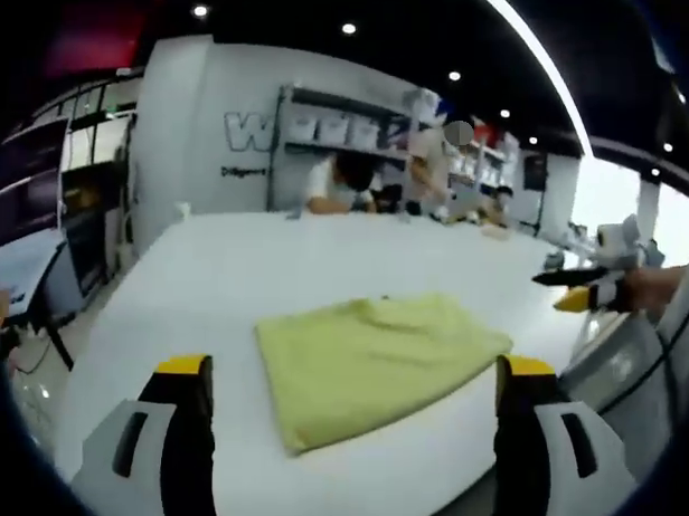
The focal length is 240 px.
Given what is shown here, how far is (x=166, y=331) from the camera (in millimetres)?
268

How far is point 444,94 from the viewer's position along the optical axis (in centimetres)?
315.7

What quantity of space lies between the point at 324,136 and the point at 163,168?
1.730m

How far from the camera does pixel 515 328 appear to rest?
36.2cm

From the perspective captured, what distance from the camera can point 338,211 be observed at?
1282 millimetres

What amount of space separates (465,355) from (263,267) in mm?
445

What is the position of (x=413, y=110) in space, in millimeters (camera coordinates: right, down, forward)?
(860, -1891, 2523)

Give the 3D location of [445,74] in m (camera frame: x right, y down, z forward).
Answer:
(1.554, -2.888, 2.647)

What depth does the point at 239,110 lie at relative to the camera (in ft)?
6.997

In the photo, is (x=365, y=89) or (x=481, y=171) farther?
(x=481, y=171)

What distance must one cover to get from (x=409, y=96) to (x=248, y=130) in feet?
6.933

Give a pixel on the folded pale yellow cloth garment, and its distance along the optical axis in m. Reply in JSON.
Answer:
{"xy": [371, 357], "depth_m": 0.293}

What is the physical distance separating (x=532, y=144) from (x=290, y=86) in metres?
5.666

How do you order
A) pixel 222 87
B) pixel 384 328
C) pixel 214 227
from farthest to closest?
pixel 222 87, pixel 214 227, pixel 384 328

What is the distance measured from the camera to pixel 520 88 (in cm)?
233.7

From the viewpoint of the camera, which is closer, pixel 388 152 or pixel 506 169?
pixel 388 152

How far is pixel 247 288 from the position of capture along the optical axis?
426 mm

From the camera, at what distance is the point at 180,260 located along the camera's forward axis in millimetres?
494
